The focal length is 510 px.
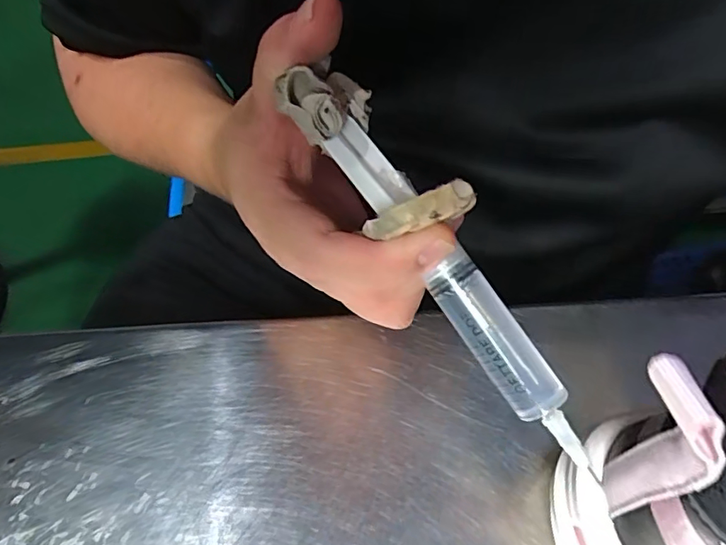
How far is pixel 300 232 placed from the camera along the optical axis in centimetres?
16.8

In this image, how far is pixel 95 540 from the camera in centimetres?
17.7

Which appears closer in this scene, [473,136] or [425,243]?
[425,243]

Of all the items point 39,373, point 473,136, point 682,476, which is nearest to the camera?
point 682,476

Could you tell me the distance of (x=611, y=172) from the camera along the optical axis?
10.12 inches

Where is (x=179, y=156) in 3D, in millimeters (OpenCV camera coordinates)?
(-100, -63, 266)

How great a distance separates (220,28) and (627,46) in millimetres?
181

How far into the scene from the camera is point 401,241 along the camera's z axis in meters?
0.15

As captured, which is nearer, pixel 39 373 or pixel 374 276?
pixel 374 276

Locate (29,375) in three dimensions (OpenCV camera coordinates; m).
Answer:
(-0.151, 0.046, 0.210)

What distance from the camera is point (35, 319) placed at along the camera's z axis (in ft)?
3.21

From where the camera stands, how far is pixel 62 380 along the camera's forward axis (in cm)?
21.1

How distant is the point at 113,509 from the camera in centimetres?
18.3

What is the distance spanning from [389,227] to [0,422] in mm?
186

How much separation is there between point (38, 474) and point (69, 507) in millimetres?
20

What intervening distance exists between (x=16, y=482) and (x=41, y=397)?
0.04m

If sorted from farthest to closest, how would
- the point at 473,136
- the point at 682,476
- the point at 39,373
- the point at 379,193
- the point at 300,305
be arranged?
the point at 300,305, the point at 473,136, the point at 39,373, the point at 379,193, the point at 682,476

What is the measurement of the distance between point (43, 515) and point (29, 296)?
0.99m

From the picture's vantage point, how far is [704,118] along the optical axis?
0.24 m

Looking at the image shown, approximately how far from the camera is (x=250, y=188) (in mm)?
188

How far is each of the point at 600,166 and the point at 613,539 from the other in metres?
0.17

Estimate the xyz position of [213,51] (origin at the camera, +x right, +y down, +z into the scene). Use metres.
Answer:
(-0.076, -0.112, 0.251)
